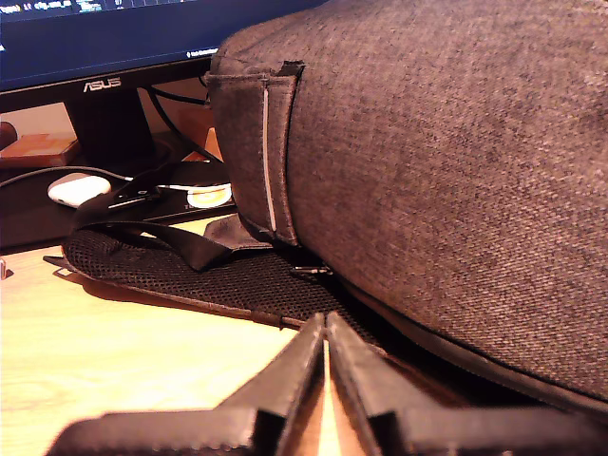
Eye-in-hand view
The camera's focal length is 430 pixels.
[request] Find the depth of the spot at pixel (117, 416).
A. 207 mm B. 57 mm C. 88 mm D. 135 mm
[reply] B
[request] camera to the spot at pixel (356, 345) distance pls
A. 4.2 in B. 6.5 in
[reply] A
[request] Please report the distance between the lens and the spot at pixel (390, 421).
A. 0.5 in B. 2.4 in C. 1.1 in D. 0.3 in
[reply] B
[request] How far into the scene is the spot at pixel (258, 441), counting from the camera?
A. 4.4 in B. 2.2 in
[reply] B
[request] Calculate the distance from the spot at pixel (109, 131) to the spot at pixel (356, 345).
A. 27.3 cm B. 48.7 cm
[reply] B
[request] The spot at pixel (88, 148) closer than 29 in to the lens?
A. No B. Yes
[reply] B
